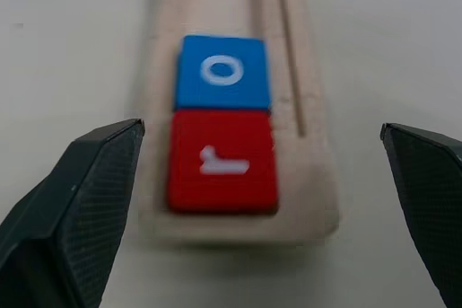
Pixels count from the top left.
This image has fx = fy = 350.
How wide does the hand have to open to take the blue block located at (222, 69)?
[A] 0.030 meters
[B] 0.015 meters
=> [A] 0.030 meters
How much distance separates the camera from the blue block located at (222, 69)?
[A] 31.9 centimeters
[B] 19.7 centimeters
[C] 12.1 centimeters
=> [C] 12.1 centimeters
